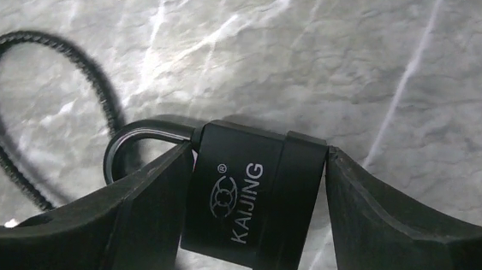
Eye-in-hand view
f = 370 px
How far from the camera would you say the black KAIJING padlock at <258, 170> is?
Around 13.9cm.
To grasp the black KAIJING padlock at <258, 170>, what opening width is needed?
Around 4.7cm.
